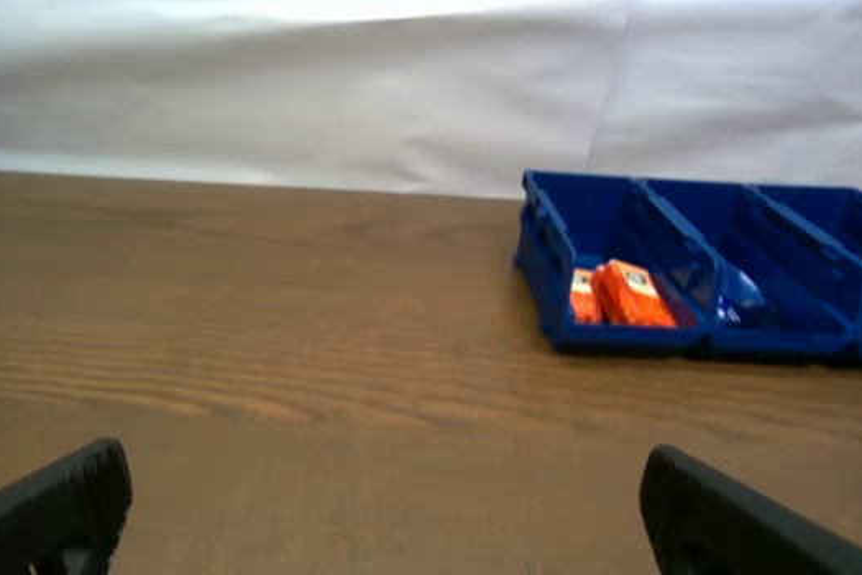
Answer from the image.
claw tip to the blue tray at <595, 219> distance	43.6 cm
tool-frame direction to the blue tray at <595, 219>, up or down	down
